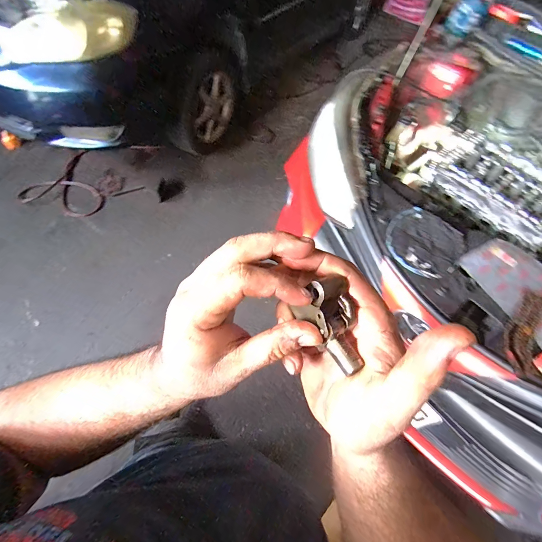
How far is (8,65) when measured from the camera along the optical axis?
5.218 feet

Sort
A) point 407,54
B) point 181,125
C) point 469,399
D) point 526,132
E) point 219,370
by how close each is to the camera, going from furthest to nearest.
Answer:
point 181,125
point 526,132
point 407,54
point 469,399
point 219,370

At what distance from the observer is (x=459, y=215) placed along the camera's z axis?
1.079 metres

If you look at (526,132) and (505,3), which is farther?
(526,132)

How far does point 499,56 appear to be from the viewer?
43.07 inches

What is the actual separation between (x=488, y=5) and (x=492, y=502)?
159.4cm

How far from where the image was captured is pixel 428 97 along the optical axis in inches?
47.39

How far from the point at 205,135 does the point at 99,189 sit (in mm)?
883

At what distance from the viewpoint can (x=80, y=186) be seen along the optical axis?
223.3cm

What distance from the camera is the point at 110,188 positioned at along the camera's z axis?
225.5cm

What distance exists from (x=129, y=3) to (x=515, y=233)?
6.145ft

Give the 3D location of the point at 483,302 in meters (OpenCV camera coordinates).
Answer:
(0.499, 0.074, 0.709)

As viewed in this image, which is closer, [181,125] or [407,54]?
[407,54]

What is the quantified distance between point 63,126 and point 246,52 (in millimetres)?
1389

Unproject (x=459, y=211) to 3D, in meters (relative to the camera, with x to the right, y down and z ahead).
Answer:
(0.672, -0.213, 1.076)

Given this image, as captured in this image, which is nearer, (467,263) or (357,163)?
(467,263)

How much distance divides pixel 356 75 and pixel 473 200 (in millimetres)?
594

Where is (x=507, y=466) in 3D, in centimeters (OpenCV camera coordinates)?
(58.4, 48.2, 74.4)

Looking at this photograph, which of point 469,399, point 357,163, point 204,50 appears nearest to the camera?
point 469,399

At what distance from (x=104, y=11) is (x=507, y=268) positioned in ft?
5.836

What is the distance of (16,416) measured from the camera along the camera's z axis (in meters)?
0.259

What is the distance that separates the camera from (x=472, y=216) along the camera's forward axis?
104.6cm

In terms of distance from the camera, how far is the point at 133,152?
2.038m
